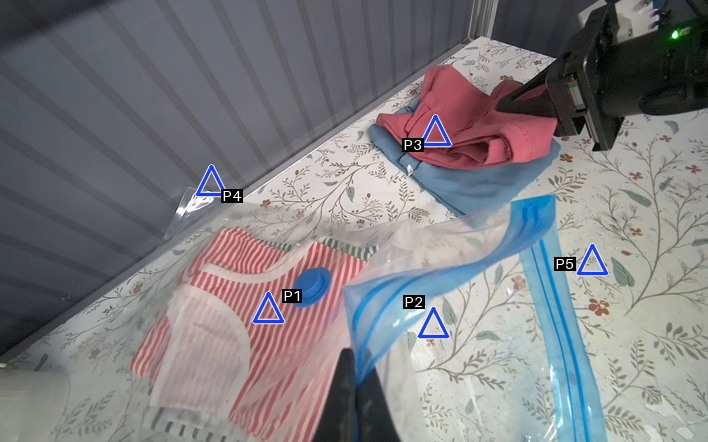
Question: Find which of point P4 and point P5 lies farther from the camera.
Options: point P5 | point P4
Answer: point P4

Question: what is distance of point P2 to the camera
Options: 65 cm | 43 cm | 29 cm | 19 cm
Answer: 29 cm

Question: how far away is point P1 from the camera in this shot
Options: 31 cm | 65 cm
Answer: 31 cm

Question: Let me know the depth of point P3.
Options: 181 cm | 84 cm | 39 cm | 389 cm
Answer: 39 cm

